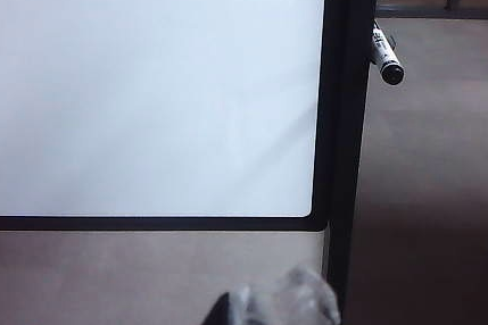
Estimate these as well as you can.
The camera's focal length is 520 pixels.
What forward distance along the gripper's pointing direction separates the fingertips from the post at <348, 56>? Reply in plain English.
Roughly 29.6 cm ahead of the tips.
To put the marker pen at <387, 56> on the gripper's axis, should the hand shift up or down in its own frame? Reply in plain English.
In gripper coordinates, pointing straight at the marker pen at <387, 56> requires the gripper to move down.
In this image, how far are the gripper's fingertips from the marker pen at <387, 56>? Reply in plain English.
The fingertips are 29.6 cm from the marker pen at <387, 56>.
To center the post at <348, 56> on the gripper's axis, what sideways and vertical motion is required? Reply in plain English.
To line the gripper up with the post at <348, 56> in its own frame, it should move 5.1 cm right and 9.8 cm down.
